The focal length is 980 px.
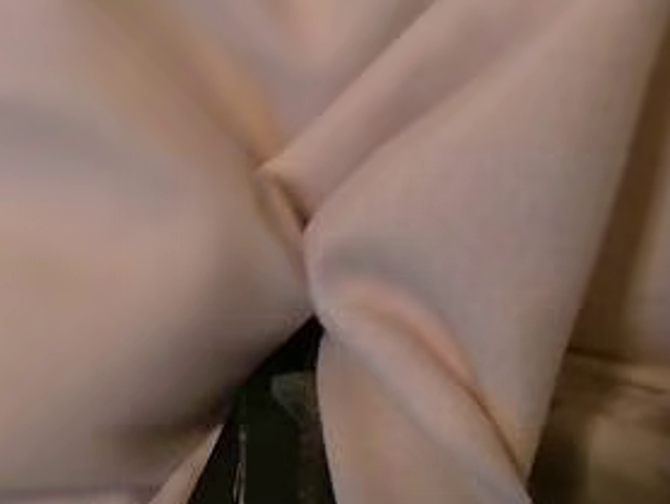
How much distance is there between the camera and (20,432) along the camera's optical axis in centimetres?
8.7

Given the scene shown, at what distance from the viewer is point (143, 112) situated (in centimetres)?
9.3

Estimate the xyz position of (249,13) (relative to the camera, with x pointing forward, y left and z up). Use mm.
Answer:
(97, 9, 24)

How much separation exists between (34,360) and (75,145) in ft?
0.07

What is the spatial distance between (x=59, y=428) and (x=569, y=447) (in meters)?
0.05

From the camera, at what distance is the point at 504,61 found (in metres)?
0.08

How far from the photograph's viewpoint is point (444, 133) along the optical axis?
7.7 centimetres

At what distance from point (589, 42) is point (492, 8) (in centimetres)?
1.1

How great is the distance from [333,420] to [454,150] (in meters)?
0.02

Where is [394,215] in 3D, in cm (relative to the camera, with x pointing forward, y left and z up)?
(7.7, -0.4, 0.3)

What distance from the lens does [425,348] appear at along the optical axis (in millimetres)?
75

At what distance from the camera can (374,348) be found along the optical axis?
0.246 ft

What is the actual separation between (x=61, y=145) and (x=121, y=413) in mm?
27

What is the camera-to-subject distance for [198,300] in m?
0.09

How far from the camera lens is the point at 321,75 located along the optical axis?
0.09 metres

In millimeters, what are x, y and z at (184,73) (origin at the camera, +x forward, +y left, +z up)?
(97, 15, 18)

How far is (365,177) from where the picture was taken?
0.269 ft
